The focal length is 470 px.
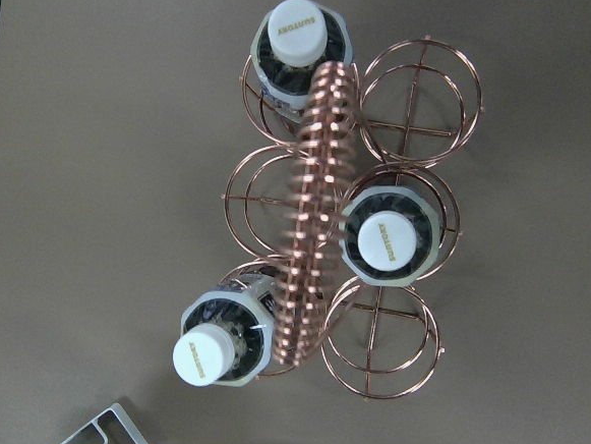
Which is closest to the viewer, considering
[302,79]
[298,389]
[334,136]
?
[334,136]

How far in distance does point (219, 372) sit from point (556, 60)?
39.6 centimetres

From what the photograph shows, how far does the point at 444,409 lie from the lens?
0.446 m

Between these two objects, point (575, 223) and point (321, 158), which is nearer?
point (321, 158)

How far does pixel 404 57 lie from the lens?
447mm

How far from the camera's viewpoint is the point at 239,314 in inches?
12.75

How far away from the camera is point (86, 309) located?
1.645 feet

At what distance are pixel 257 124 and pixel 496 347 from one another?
0.310 m

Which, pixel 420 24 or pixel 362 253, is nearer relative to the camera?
pixel 362 253

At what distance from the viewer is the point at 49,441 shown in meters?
0.505

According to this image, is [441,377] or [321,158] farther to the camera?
[441,377]

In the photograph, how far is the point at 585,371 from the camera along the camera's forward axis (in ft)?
1.396

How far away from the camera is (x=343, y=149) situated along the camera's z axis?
0.958ft

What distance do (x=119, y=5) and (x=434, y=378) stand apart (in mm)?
487

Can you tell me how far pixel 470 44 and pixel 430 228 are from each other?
224mm

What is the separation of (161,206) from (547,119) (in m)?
0.380

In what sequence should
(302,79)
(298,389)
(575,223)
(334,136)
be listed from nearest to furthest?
(334,136) → (302,79) → (575,223) → (298,389)

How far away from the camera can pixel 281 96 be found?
0.334m

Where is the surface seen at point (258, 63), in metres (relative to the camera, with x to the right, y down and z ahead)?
(-0.025, -0.108, 0.325)

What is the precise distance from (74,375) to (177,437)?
5.00 inches

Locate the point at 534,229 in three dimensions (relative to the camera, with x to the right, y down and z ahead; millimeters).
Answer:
(220, 7, 431)

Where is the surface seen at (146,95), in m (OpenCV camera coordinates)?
(-0.151, -0.129, 0.487)

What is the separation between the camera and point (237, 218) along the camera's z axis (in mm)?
475
